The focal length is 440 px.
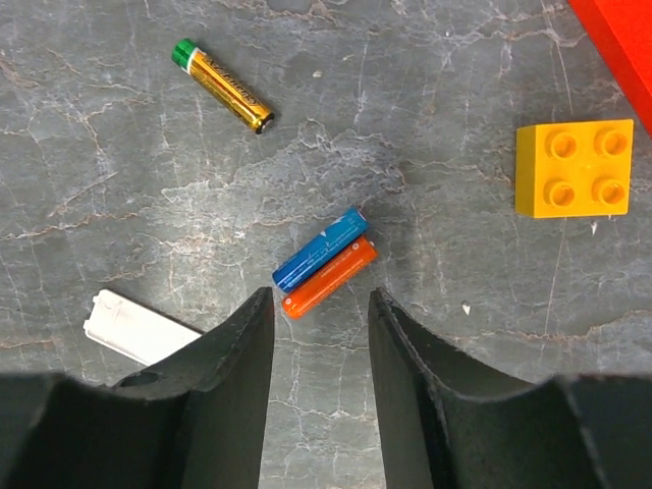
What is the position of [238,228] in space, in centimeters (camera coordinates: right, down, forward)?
(-3.5, -0.6, 17.9)

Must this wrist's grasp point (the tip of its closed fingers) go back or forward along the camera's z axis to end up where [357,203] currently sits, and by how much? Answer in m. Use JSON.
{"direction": "forward", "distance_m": 0.024}

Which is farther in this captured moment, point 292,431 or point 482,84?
point 292,431

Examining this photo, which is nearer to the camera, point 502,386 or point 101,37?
point 502,386

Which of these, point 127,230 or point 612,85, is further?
point 127,230

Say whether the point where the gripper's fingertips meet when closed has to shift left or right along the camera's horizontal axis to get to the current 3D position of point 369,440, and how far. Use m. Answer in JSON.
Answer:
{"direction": "right", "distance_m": 0.021}

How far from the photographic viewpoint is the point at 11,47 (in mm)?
172

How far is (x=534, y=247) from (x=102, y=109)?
0.179 metres

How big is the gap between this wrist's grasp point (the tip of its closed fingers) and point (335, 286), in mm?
23

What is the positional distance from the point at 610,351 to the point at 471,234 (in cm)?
7.6

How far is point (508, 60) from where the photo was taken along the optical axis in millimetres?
160

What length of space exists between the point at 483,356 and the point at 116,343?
156 mm

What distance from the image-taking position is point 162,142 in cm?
17.5

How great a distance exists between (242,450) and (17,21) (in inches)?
7.23

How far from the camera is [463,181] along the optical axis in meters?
0.169

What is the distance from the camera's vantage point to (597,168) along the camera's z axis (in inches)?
5.73

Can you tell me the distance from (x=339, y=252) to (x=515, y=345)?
3.25 inches

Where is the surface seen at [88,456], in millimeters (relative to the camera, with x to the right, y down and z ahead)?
(-21, 19, 38)

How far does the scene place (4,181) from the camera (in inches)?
7.17

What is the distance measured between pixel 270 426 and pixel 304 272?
7.5cm

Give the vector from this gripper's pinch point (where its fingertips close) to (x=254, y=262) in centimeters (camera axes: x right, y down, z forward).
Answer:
(-2.8, -1.0, 3.1)

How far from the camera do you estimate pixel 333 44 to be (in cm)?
16.3

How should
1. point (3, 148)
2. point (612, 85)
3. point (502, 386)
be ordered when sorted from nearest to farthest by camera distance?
1. point (502, 386)
2. point (612, 85)
3. point (3, 148)

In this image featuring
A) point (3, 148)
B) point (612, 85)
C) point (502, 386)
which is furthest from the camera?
point (3, 148)

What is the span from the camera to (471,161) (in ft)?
0.550

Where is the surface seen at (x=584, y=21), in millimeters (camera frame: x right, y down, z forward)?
(91, -78, 154)

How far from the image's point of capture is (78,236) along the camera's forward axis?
18.4cm
